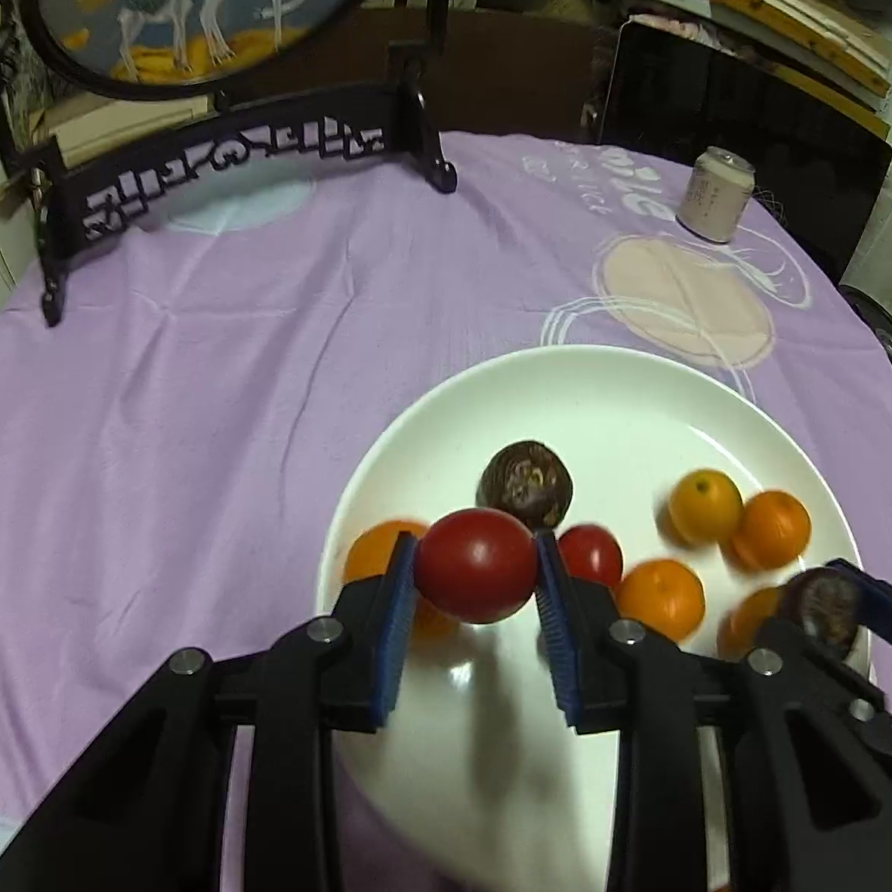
would the red tomato at pixel <475, 560> be more than 50 mm across no
Please tell me the depth of the can as seen from the camera. Roughly is fine. Use a full sentence. The photo places the can at a depth of 360 mm.
I want to know how far the purple cloth is from the camera. Roughly is fine. Use a full sentence. In camera coordinates, the purple cloth has a depth of 185 mm.
